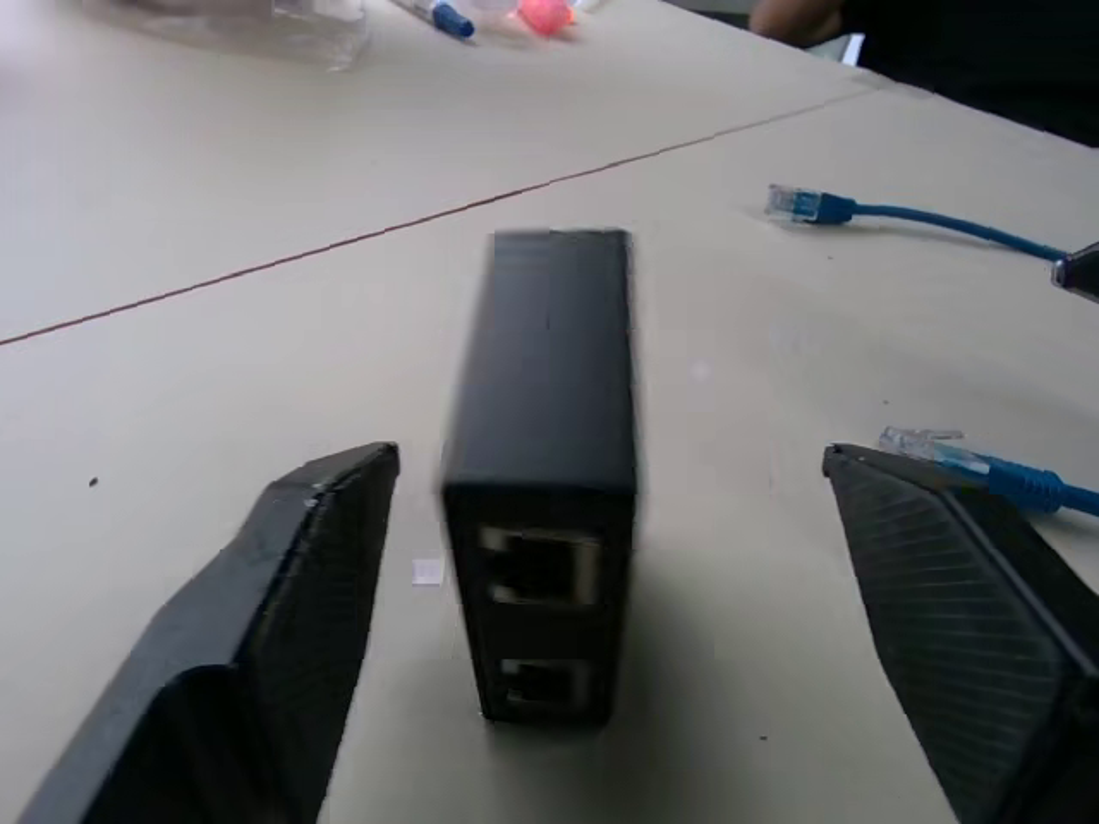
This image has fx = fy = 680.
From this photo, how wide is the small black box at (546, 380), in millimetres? ~21 mm.
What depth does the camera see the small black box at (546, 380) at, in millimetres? ~85 mm.
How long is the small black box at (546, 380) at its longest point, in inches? ~3.1 in.
